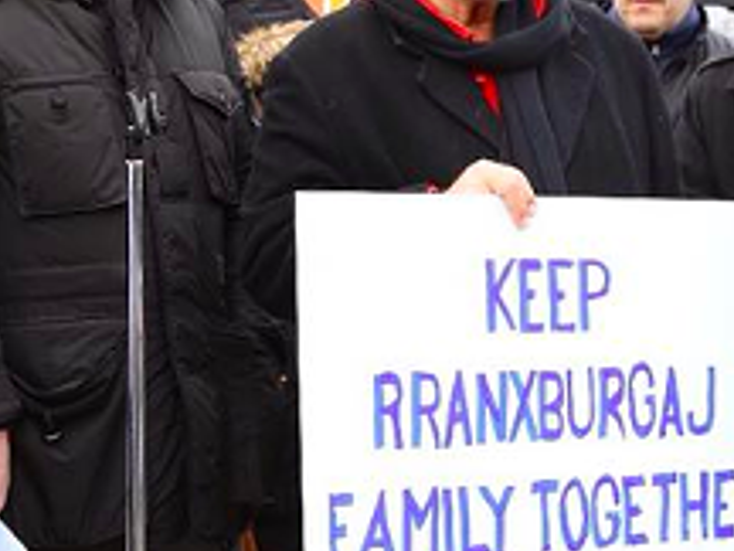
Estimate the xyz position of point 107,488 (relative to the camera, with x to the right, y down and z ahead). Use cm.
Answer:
(-45, 37, 357)

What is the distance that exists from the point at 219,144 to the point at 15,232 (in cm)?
41

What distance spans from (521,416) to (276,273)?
0.46m

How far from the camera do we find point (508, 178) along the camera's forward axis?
3292 mm

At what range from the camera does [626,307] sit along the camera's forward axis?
3.47 meters

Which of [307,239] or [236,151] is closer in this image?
[307,239]

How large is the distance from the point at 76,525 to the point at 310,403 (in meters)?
0.62

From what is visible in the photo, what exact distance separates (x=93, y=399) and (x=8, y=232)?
33 cm

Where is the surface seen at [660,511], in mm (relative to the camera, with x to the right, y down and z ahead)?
(482, 388, 3484)

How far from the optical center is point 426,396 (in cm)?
326

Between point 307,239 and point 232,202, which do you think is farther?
point 232,202

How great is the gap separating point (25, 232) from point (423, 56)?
2.50 ft

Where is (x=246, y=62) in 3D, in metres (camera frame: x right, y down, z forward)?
(-0.26, -0.46, 4.43)

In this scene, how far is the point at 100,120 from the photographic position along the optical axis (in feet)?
11.8

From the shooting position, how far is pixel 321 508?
3158 millimetres

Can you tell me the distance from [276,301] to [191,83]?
49cm

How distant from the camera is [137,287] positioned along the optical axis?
344 centimetres

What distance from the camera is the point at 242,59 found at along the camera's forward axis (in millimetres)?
4455

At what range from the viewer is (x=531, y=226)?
333 cm

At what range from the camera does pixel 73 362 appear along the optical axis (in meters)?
3.56
